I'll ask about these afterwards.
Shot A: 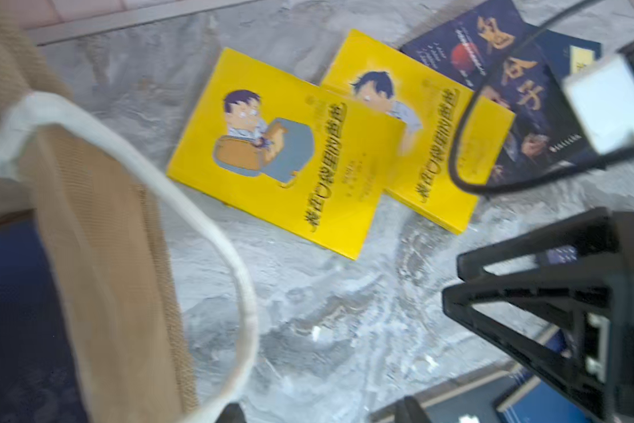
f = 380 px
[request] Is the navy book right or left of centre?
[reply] left
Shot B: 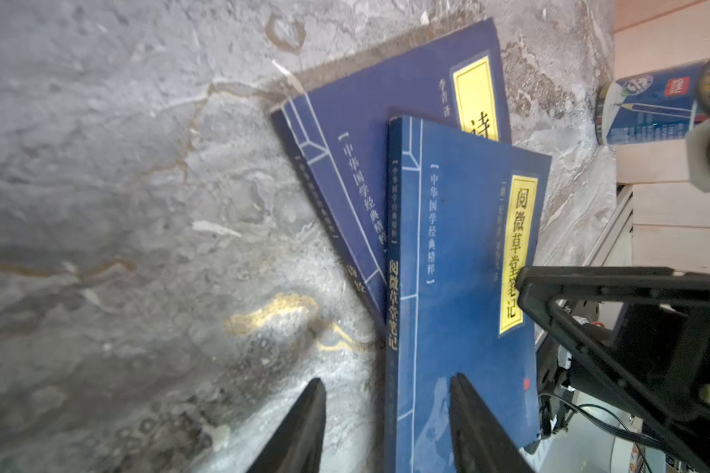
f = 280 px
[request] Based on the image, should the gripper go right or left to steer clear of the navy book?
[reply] left
